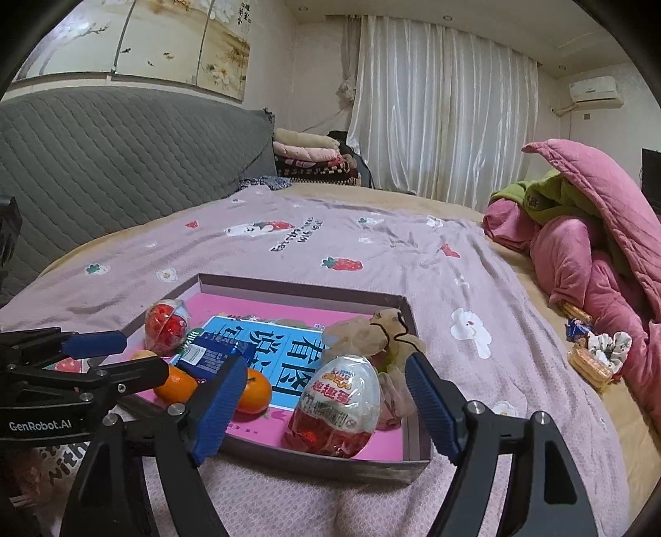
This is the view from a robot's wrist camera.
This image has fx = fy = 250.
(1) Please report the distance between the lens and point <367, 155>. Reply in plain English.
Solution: The depth is 236 centimeters.
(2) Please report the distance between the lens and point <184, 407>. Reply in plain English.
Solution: The depth is 7 centimeters.
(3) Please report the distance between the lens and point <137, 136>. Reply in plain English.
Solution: The depth is 59 centimeters.
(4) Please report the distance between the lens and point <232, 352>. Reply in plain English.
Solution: The depth is 21 centimeters.
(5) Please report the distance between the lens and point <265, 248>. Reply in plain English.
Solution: The depth is 52 centimeters.
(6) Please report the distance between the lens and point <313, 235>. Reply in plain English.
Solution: The depth is 59 centimeters.
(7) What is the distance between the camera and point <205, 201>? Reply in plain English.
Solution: Roughly 104 centimeters.
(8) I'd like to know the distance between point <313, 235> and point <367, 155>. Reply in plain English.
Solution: Straight line: 221 centimeters.
